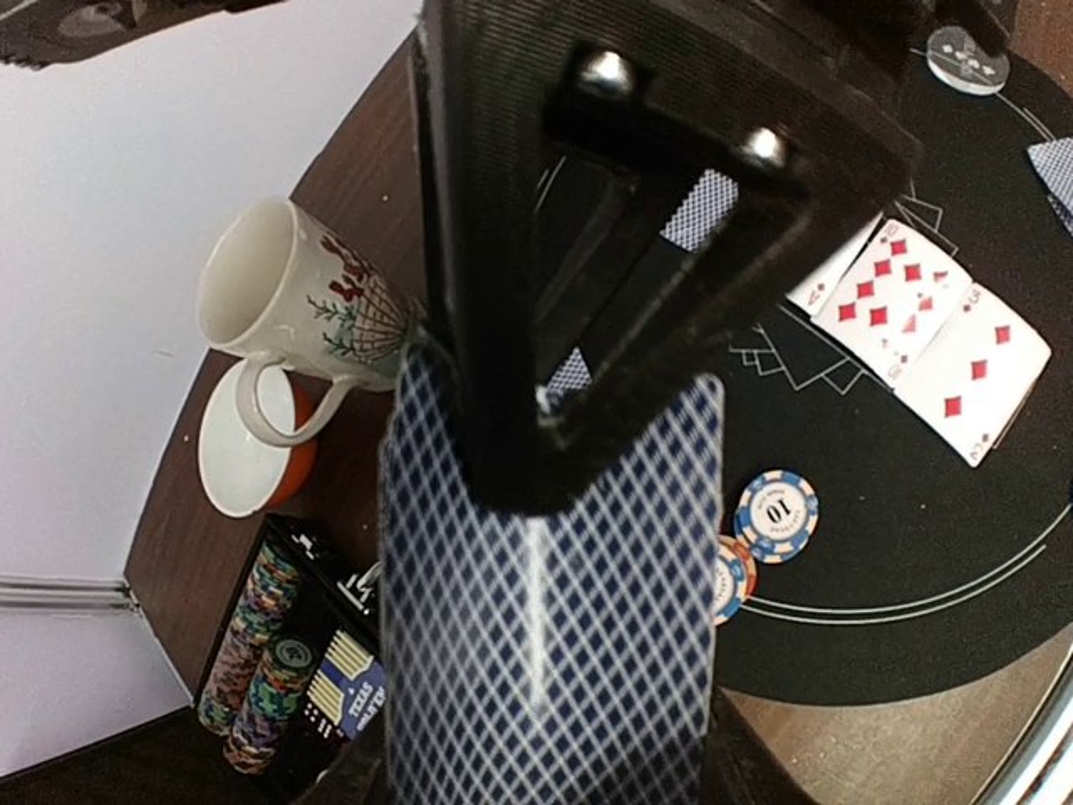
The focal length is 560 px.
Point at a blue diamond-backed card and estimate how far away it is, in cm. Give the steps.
Position in the image: (549, 641)
Endpoints: (384, 575), (713, 581)
Apparent size = sqrt((713 - 384)^2 + (581 - 575)^2) = 329 px
Actual size ≈ 4.4 cm
Depth = focal length * actual size / apparent size = 560 * 4.4 / 329 = 7.5 cm
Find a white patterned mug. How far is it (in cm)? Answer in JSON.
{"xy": [289, 297], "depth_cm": 25.9}
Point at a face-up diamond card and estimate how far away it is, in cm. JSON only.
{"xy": [969, 381], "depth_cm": 23.9}
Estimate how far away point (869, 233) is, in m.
0.276
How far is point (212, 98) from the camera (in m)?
0.384
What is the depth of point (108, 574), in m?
0.508
